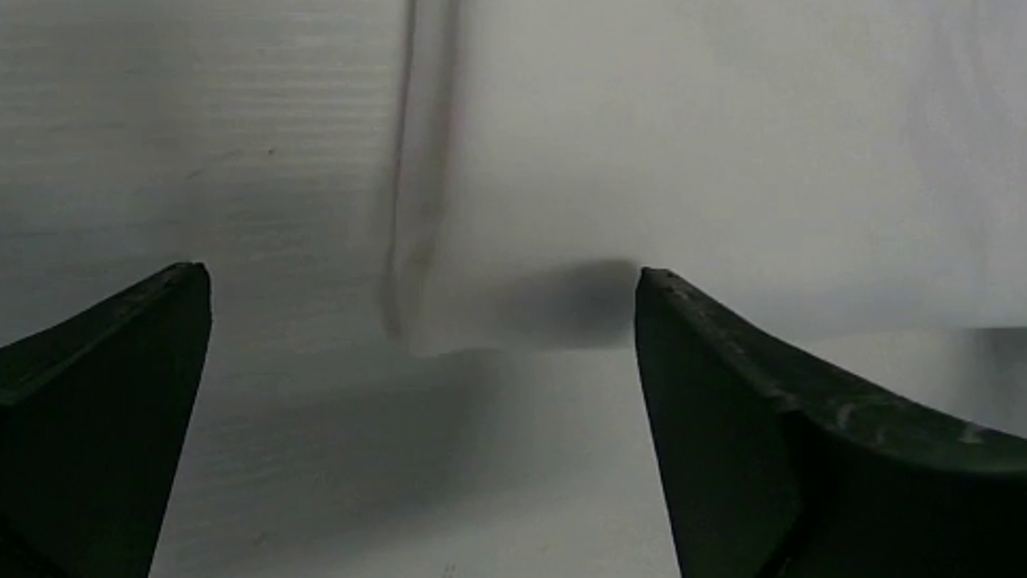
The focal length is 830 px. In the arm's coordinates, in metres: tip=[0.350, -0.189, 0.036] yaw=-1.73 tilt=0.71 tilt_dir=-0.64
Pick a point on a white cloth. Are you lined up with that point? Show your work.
White cloth: pixel (776, 26)
Spot straight below the gripper: (386, 252)
Gap right in the picture ≈ 0.088 m
Gap up in the picture ≈ 0.043 m
Picture right, in the arm's axes = (cos(yaw), sin(yaw)) = (cos(-1.73), sin(-1.73)) = (-0.159, -0.987)
Picture up, in the arm's axes = (-sin(yaw), cos(yaw)) = (0.987, -0.159)
Move = gap right · picture right + gap up · picture up = 0.088 · (-0.159, -0.987) + 0.043 · (0.987, -0.159) = (0.028, -0.094) m
New position = tip + move = (0.350, -0.189) + (0.028, -0.094) = (0.378, -0.283) m
Length of the move = √(0.028² + (-0.094)²) = 0.098 m
Lined up (within 0.02 m)? 0.098 ≥ 0.02, so no
